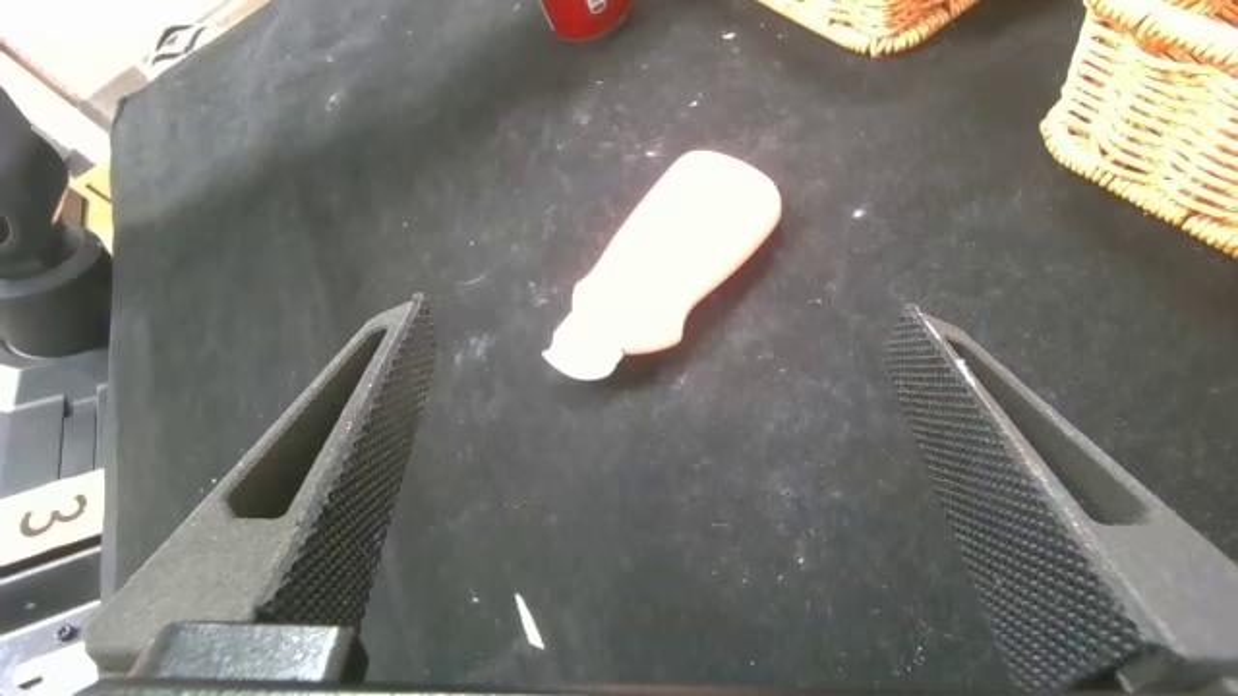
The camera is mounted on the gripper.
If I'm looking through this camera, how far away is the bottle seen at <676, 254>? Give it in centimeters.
26.3
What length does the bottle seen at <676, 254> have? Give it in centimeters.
11.8
